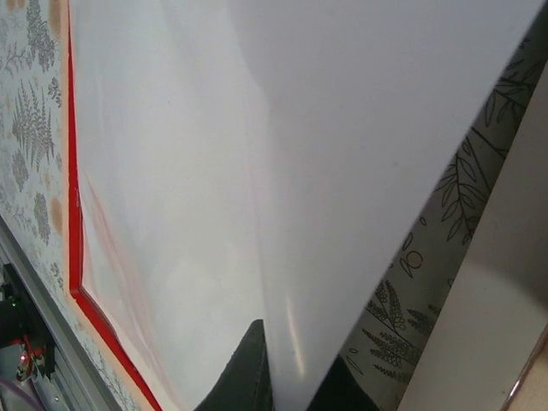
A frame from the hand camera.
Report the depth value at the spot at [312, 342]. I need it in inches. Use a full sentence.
From the lens, the spot at [312, 342] is about 2.9 in away.

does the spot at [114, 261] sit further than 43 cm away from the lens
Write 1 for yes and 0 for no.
0

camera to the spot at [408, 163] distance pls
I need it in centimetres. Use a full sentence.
The distance from the camera to the spot at [408, 163] is 11.9 cm.

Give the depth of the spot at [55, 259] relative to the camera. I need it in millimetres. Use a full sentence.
The spot at [55, 259] appears at a camera distance of 413 mm.

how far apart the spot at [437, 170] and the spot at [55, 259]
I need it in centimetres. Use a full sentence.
Between the spot at [437, 170] and the spot at [55, 259], the distance is 42.9 cm.

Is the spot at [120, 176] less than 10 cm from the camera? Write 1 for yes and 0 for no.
0

